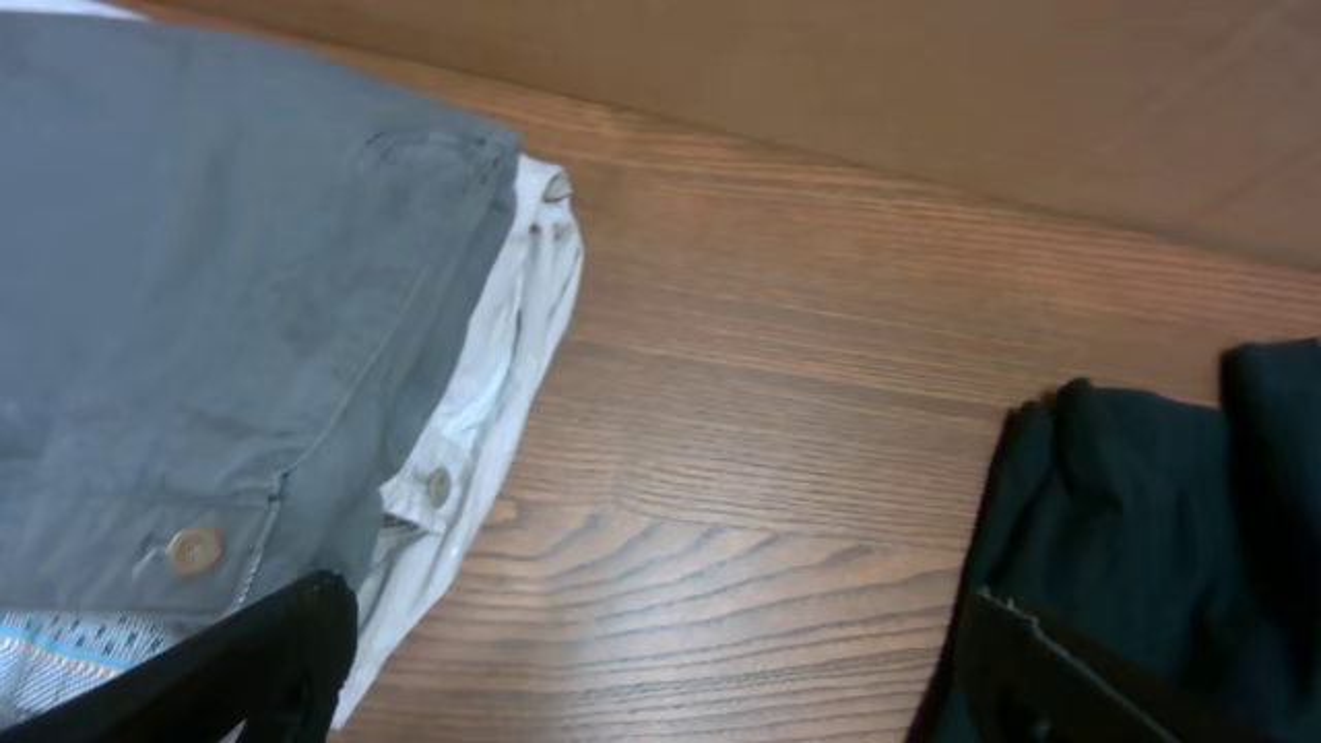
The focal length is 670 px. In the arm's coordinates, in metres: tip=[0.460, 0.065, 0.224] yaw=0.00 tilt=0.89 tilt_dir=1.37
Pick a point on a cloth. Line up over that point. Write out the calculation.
Cloth: at (1148, 529)
Spot straight below the gripper: (536, 646)
Error right in the picture ≈ 0.351 m
Error up in the picture ≈ 0.067 m
Picture right, in the arm's axes = (cos(yaw), sin(yaw)) = (cos(0.00), sin(0.00)) = (1.000, 0.000)
Picture up, in the arm's axes = (-sin(yaw), cos(yaw)) = (0.000, 1.000)
Move = error right × picture right + error up × picture up = 0.351 × (1.000, 0.000) + 0.067 × (0.000, 1.000) = (0.351, 0.067) m
Goal = tip + move = (0.460, 0.065) + (0.351, 0.067) = (0.811, 0.132) m
Distance to move = √(0.351² + 0.067²) = 0.357 m
Already lined up (within 0.02 m)? 0.357 ≥ 0.02, so no
